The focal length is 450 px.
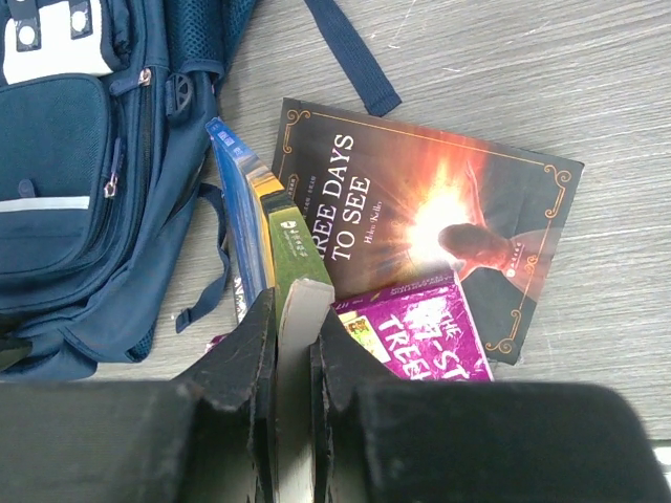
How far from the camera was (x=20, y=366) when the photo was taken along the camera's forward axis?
356 millimetres

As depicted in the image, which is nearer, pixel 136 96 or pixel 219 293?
pixel 136 96

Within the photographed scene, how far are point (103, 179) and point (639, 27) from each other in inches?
15.58

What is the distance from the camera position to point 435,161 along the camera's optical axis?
1.059 ft

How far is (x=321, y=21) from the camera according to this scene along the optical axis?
0.362 metres

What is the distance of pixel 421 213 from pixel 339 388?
0.266m

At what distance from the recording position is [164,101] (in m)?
0.322

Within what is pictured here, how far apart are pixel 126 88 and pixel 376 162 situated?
197 millimetres

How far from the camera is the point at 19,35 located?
354 millimetres

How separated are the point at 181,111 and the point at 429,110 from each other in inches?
7.34

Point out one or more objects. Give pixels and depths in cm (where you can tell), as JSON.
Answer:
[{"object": "green-spined book", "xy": [293, 246], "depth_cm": 12.2}, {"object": "blue book", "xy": [238, 199]}]

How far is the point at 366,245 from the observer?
338 millimetres

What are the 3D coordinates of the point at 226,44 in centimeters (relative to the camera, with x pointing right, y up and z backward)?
(-8.6, 16.3, -35.0)

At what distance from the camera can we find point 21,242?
333mm

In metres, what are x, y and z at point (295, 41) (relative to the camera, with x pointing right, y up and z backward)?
(-0.034, 0.171, -0.367)

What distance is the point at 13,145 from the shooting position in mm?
349

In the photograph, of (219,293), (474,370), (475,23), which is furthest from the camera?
(219,293)

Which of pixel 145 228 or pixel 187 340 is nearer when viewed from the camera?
pixel 145 228
